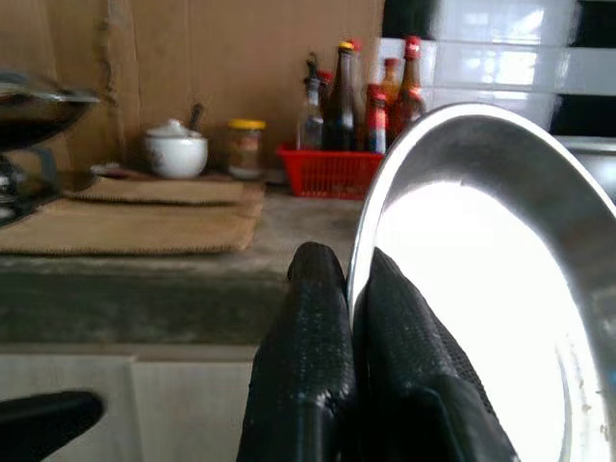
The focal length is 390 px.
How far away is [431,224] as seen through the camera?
0.144 meters

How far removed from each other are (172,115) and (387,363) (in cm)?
86.6

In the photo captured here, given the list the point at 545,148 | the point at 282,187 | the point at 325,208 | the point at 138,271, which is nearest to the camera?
the point at 545,148

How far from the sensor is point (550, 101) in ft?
2.861

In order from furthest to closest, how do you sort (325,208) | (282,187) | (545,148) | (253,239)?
(282,187) > (325,208) > (253,239) > (545,148)

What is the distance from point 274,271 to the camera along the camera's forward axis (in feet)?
1.191

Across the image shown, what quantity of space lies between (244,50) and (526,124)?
768 millimetres

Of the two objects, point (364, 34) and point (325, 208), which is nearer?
point (325, 208)

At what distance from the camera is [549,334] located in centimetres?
16.3

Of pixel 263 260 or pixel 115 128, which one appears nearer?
pixel 263 260

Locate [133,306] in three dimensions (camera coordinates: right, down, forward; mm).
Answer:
(-160, 75, 356)

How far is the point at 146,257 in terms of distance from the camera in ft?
1.230

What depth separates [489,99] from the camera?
868 millimetres

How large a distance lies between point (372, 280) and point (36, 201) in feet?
2.107

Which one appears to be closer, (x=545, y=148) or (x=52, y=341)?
(x=545, y=148)

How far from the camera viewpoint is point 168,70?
31.78 inches

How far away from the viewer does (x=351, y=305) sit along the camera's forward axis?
2.89 inches

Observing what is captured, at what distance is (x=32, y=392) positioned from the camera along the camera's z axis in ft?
1.252

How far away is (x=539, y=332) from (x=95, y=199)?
56.7 cm

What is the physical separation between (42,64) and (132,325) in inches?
28.07

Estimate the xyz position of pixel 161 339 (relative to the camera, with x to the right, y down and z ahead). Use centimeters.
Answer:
(-13.9, 10.8, 36.7)

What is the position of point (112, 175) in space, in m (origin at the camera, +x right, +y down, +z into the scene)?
(-0.388, -0.096, 0.771)

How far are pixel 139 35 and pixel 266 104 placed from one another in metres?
0.285
